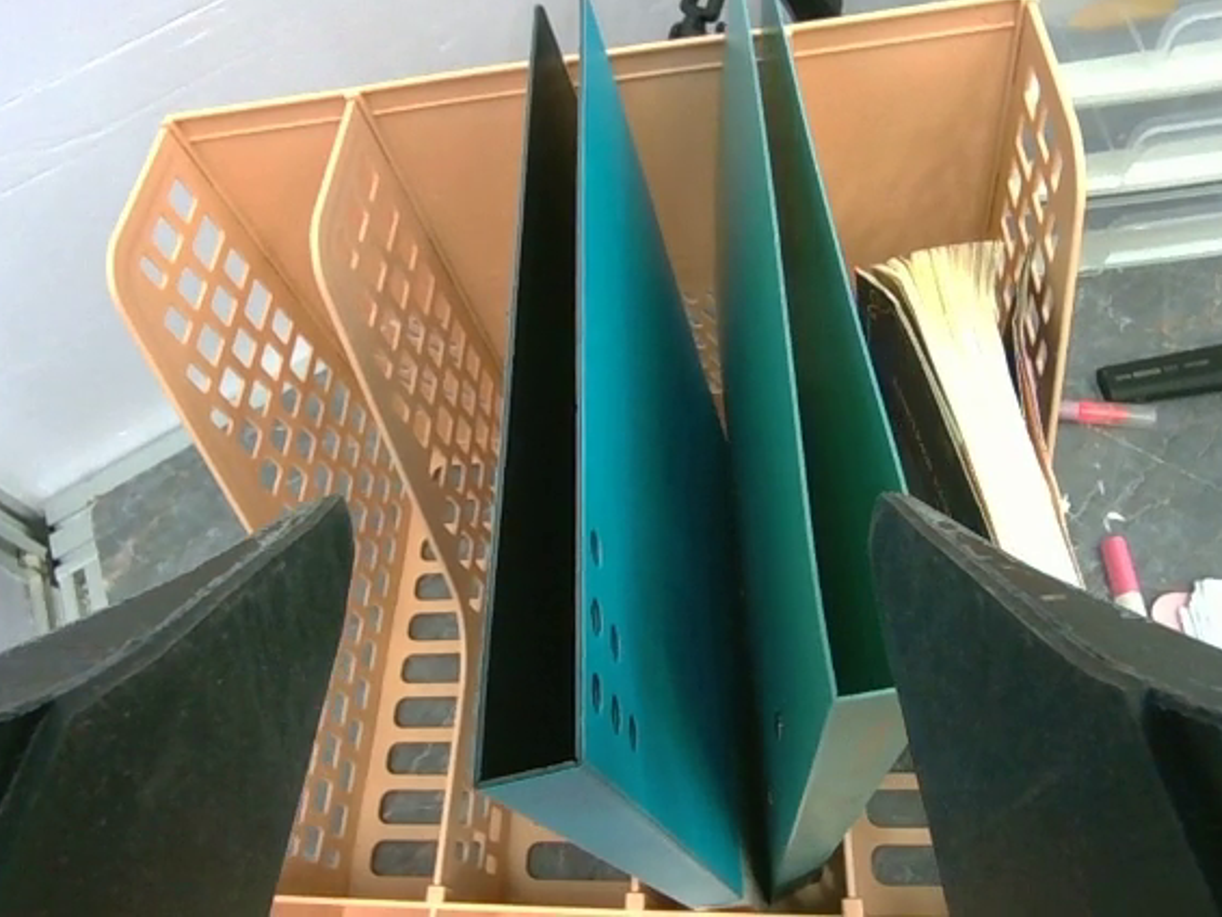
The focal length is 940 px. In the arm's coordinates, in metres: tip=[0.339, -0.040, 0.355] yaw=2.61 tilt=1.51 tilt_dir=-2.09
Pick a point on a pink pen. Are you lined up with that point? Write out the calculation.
Pink pen: at (1121, 569)
Going straight down, the gripper lands at: (798, 869)
Offset right in the image ~ 0.173 m
Offset up in the image ~ 0.125 m
Image right, in the arm's axes = (cos(yaw), sin(yaw)) = (cos(2.61), sin(2.61)) = (-0.862, 0.507)
Image up, in the arm's axes = (-sin(yaw), cos(yaw)) = (-0.507, -0.862)
Move = offset right * image right + offset up * image up = 0.173 * (-0.862, 0.507) + 0.125 * (-0.507, -0.862) = (-0.213, -0.020) m
Target = tip + move = (0.339, -0.040) + (-0.213, -0.020) = (0.126, -0.060) m
Distance to move = sqrt((-0.213)**2 + (-0.020)**2) = 0.214 m
Lined up (within 0.02 m)? 0.214 >= 0.02, so no
